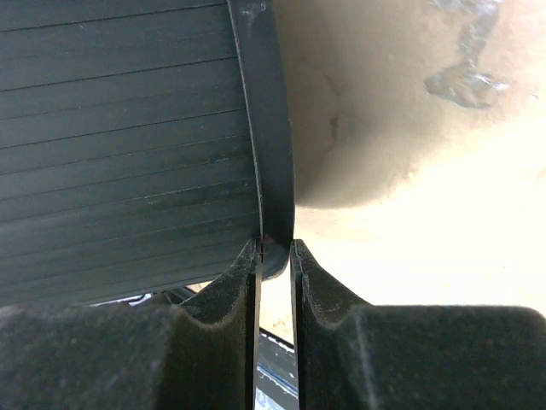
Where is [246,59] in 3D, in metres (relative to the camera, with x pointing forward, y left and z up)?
(0.110, 0.010, 0.049)

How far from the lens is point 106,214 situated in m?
0.14

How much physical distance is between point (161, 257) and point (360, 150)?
0.14 meters

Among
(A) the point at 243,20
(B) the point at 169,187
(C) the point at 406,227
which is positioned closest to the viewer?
(A) the point at 243,20

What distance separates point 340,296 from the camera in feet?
0.27

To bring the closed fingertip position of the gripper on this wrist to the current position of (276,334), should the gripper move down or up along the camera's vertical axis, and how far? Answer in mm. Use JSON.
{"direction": "down", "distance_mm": 130}

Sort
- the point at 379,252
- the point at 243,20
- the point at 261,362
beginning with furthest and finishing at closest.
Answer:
the point at 261,362 → the point at 379,252 → the point at 243,20

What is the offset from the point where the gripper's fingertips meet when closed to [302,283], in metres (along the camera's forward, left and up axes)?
(-0.055, -0.008, -0.005)

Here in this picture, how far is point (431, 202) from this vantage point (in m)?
0.20

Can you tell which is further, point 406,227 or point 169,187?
point 406,227

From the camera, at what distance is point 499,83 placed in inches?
5.98

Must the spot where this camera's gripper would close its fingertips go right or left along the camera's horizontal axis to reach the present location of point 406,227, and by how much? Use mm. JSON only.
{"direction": "right", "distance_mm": 83}

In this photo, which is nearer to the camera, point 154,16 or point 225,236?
point 154,16

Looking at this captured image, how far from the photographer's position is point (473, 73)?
0.517 ft

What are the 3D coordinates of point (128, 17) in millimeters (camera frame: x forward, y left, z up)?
(110, 50, 64)

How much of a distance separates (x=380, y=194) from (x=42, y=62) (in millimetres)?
187

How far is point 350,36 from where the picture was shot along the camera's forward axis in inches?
7.74

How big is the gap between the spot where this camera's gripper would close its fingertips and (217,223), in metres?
0.03

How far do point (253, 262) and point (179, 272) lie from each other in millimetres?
59

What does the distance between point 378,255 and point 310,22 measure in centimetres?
16.3

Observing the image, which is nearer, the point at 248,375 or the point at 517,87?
the point at 248,375

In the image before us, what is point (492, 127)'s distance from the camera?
160 mm

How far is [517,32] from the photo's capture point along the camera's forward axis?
14.1cm

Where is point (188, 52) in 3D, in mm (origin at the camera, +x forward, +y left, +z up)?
(114, 31, 54)

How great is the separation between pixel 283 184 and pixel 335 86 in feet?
0.38

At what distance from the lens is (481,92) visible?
0.519 ft

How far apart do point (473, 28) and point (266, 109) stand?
111 mm
